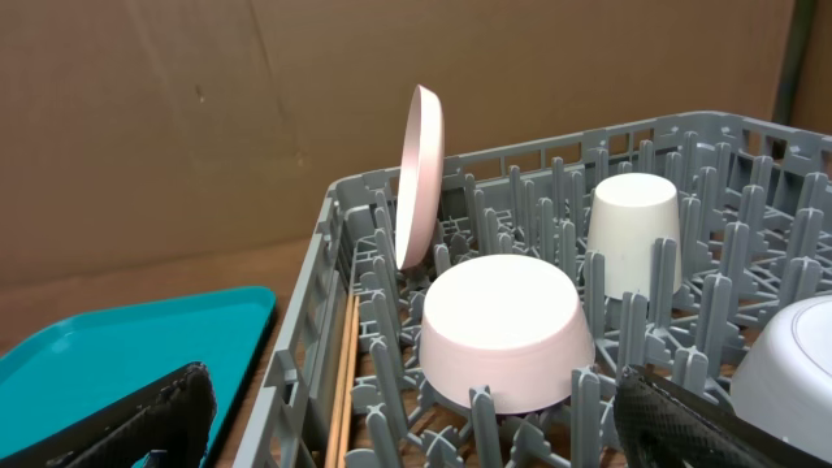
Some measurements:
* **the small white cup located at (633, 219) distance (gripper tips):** 28 cm
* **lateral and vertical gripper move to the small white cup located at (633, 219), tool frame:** right by 16 cm and down by 5 cm
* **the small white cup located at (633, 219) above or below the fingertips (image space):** above
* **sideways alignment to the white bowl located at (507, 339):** right by 5 cm
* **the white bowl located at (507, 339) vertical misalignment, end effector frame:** down by 8 cm
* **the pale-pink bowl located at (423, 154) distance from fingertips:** 27 cm
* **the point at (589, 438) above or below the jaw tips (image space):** below
